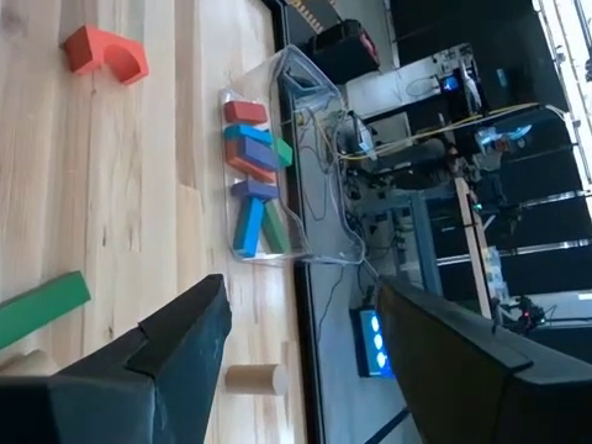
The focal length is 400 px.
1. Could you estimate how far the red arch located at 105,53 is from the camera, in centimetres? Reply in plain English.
The distance between the lens and the red arch located at 105,53 is 34 centimetres.
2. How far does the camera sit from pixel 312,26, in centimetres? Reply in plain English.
In camera coordinates, pixel 312,26 has a depth of 324 centimetres.
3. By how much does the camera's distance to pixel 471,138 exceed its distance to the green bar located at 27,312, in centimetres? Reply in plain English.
The distance from the camera to pixel 471,138 minus the distance to the green bar located at 27,312 comes out to 276 centimetres.
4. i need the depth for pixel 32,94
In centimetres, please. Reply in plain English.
The camera sees pixel 32,94 at a depth of 29 centimetres.
